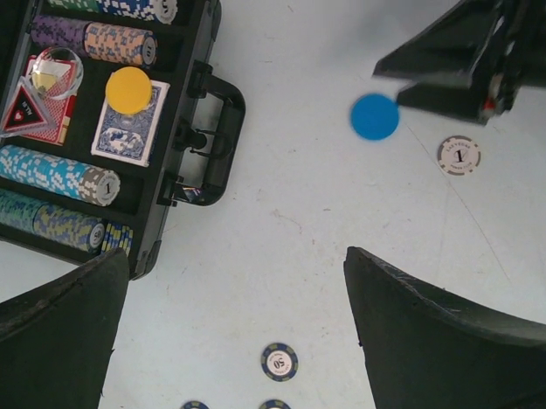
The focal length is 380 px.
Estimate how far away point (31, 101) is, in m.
0.408
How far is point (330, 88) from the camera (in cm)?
41.4
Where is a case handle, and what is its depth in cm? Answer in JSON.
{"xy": [203, 196], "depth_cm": 40.9}
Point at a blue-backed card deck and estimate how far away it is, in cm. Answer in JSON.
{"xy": [125, 131], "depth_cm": 39.5}
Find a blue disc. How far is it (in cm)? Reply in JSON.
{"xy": [375, 114], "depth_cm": 40.3}
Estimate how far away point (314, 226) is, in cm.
40.9
